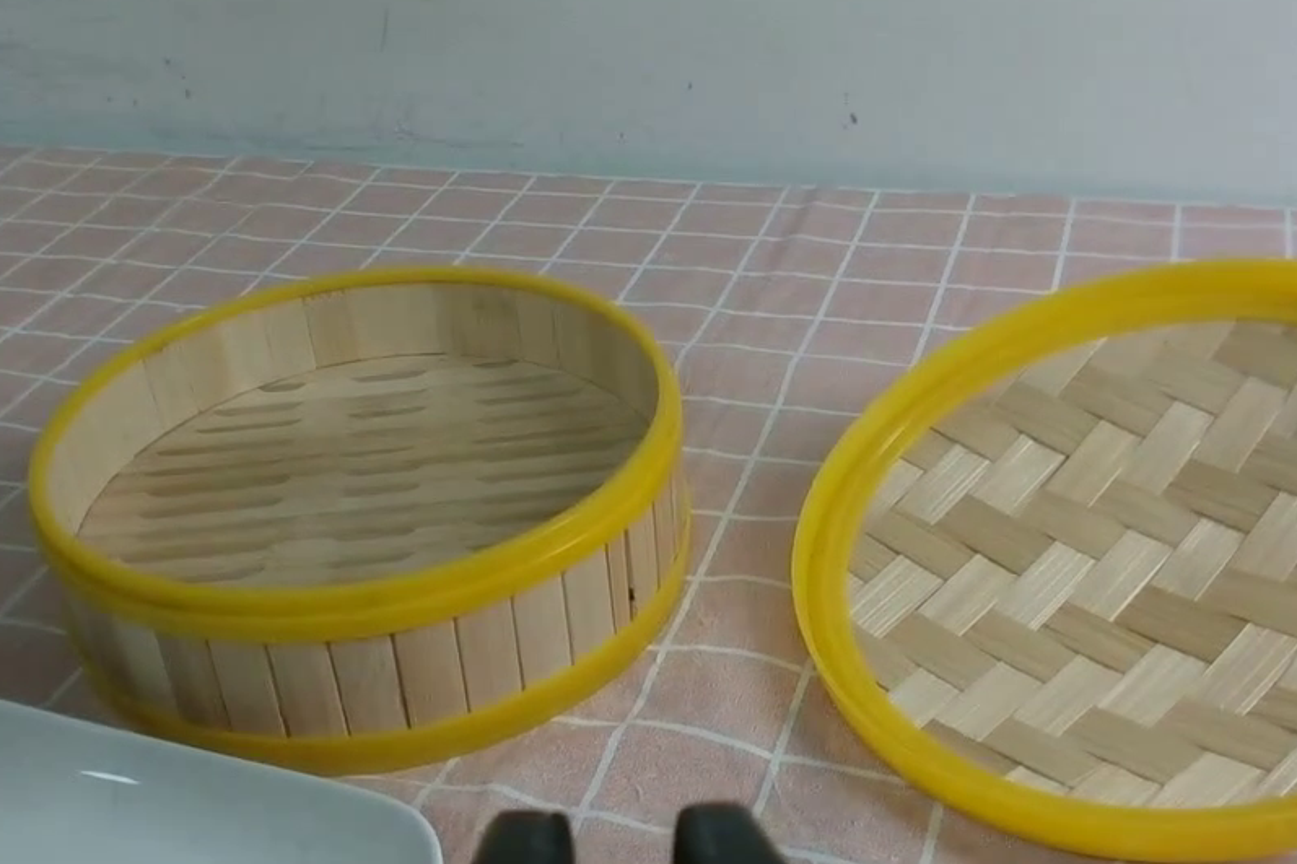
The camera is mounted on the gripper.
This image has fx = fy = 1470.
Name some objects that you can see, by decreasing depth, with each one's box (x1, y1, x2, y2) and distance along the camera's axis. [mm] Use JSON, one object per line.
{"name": "pink square", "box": [859, 212, 963, 249], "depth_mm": 730}
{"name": "pink square", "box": [963, 215, 1069, 254], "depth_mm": 706}
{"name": "pink square", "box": [846, 246, 952, 285], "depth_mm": 702}
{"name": "pink square", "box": [947, 251, 1058, 293], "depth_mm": 683}
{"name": "pink square", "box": [698, 312, 814, 353], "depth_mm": 662}
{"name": "pink square", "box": [784, 356, 905, 413], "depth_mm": 616}
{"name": "round bamboo steamer basket", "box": [29, 268, 690, 773], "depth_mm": 515}
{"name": "pink square", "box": [672, 581, 806, 665], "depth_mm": 493}
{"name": "pink square", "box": [638, 651, 799, 750], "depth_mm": 463}
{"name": "pink square", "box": [592, 724, 766, 827], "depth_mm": 440}

